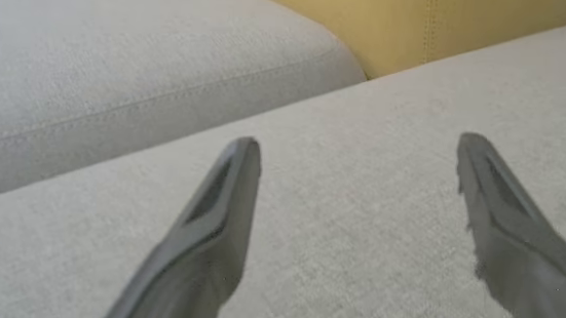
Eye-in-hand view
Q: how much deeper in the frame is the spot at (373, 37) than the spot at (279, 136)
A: about 295 mm
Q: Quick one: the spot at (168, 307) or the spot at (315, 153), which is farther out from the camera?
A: the spot at (315, 153)
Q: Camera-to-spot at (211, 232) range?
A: about 82 mm
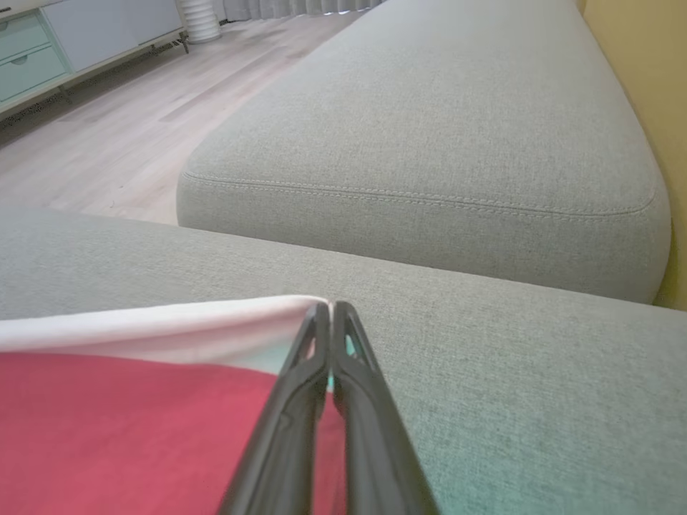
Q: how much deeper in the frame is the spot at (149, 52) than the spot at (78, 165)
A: about 1398 mm
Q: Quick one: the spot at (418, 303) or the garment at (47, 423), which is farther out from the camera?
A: the spot at (418, 303)
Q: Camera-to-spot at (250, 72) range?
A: about 2042 mm
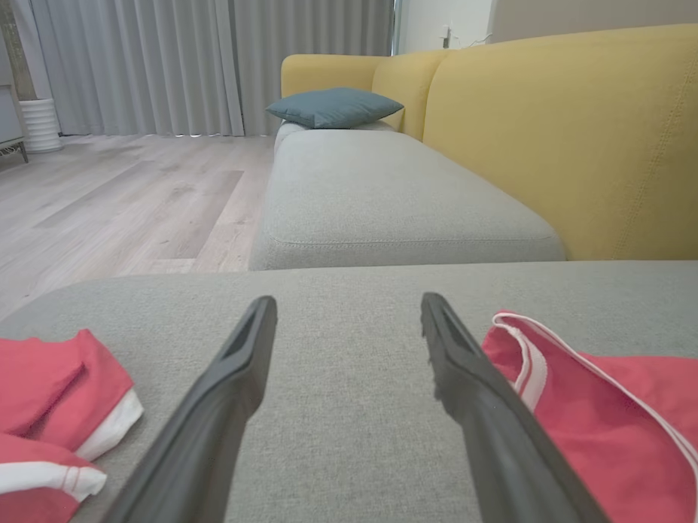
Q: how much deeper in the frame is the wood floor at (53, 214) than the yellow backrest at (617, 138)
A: about 983 mm
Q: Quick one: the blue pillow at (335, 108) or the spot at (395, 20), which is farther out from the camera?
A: the spot at (395, 20)
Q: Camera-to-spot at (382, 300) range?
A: about 362 mm
